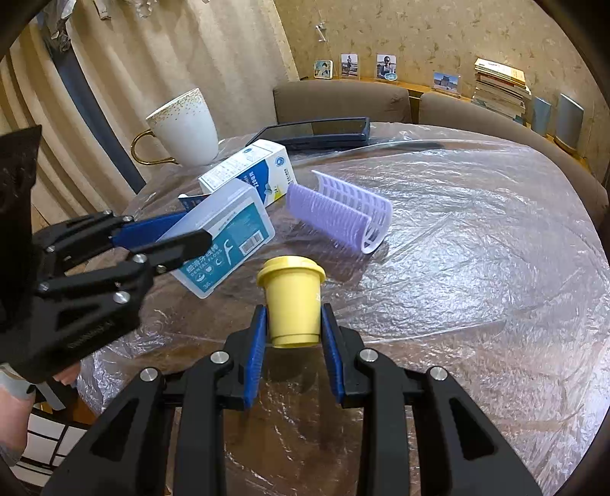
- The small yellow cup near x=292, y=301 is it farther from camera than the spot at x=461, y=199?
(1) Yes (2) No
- 2
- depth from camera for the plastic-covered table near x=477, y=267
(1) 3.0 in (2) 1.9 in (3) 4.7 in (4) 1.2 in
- 3
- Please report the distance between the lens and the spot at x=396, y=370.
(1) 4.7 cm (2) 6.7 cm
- 2
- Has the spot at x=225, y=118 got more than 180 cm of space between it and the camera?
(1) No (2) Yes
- 1
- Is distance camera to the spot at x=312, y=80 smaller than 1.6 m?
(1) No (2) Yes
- 2
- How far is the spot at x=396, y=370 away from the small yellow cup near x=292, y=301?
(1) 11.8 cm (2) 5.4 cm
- 2
